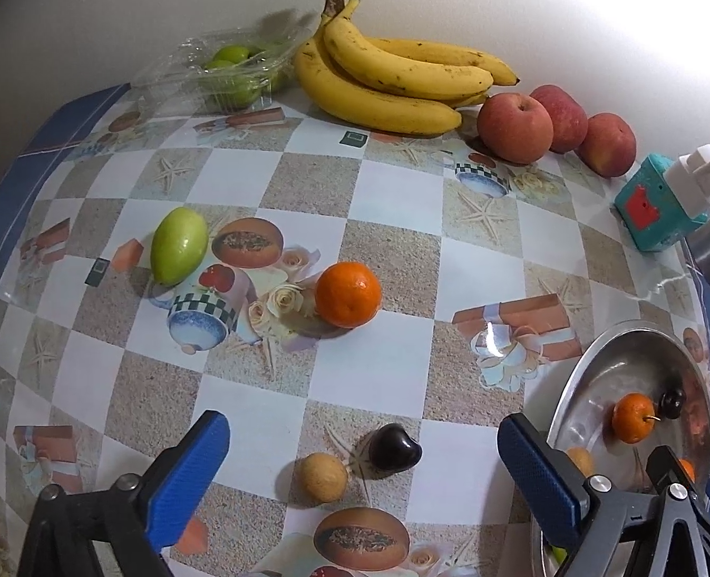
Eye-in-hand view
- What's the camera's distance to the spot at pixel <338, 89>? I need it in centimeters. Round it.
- The camera is 25cm from the spot at pixel <338, 89>.
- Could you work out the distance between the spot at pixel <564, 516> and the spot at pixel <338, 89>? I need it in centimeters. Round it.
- Straight line: 32cm.
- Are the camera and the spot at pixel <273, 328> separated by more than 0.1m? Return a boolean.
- true
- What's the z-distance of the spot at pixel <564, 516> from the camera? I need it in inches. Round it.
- The camera is 2in from the spot at pixel <564, 516>.
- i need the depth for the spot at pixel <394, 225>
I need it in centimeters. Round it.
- The camera is 22cm from the spot at pixel <394, 225>.
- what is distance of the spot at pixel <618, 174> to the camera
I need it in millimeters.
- The spot at pixel <618, 174> sits about 274mm away.
